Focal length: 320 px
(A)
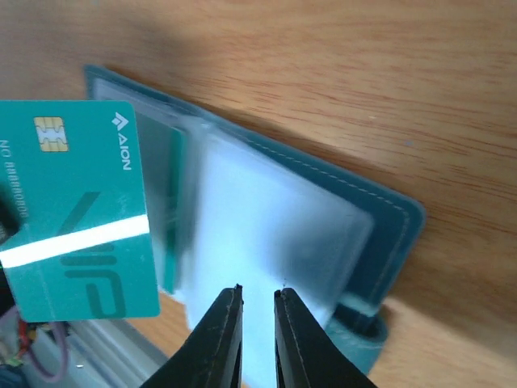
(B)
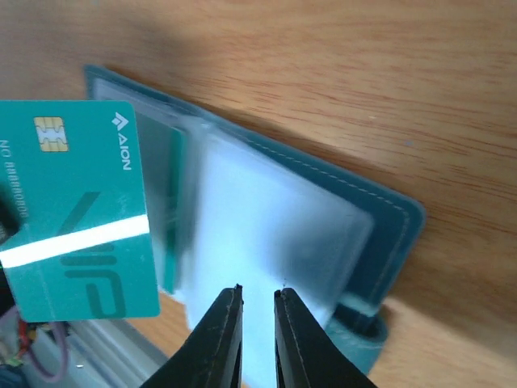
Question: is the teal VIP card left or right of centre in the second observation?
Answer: Left.

